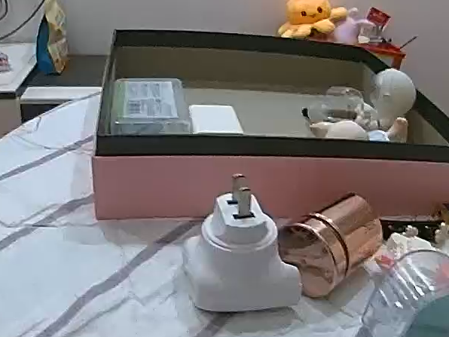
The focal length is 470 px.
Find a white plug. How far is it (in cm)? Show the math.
Location: (236, 270)
Endpoints: (186, 278), (276, 234)
Size in the image = sqrt((276 - 186)**2 + (278 - 234)**2) = 100 px
Actual size ~ 5.1 cm
Distance from the camera = focal length * actual size / size in the image = 470 * 5.1 / 100 = 24.0 cm
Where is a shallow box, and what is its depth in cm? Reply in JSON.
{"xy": [145, 175], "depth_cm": 28.1}
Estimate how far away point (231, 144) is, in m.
0.276
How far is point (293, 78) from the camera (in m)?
0.490
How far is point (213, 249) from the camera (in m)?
0.226
